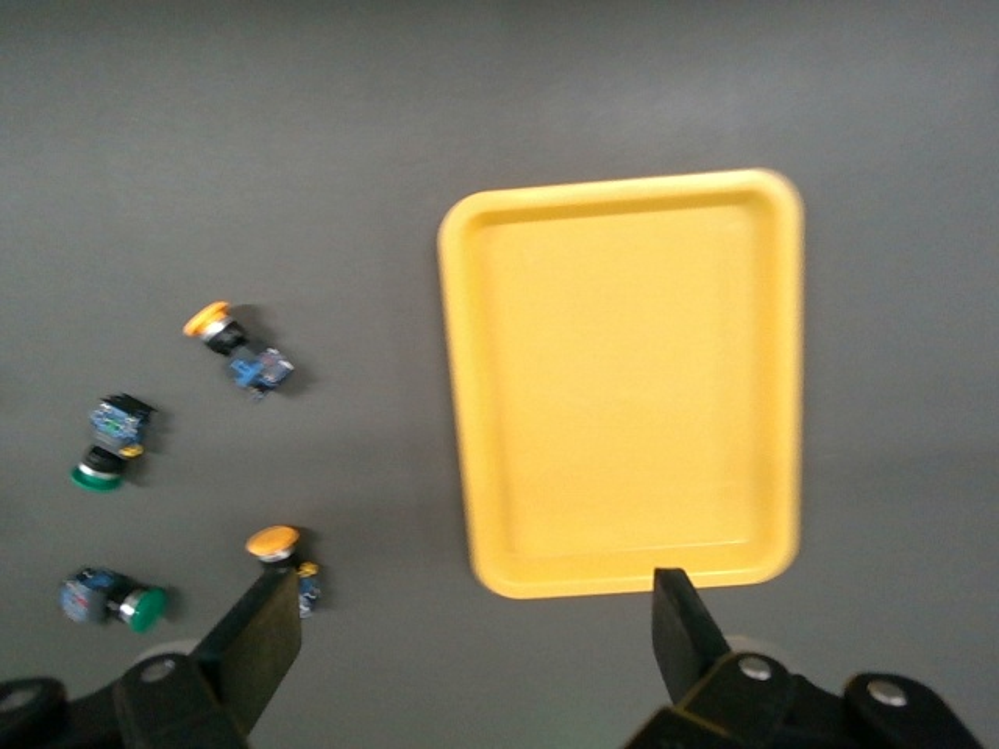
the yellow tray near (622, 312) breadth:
0.269 metres
